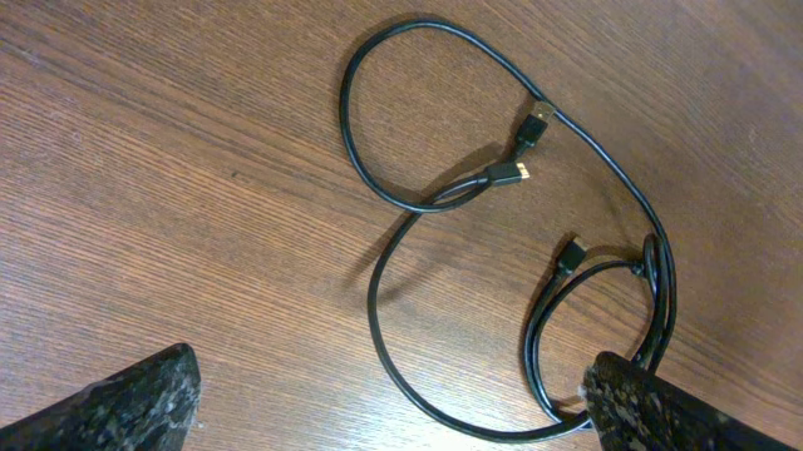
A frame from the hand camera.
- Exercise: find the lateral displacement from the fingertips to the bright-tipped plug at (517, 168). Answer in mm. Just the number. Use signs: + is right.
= 80
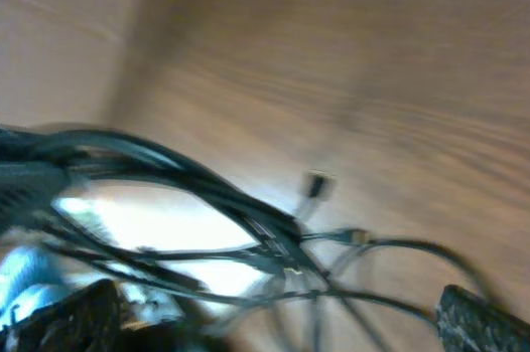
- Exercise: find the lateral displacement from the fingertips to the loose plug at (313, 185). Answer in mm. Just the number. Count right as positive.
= 34
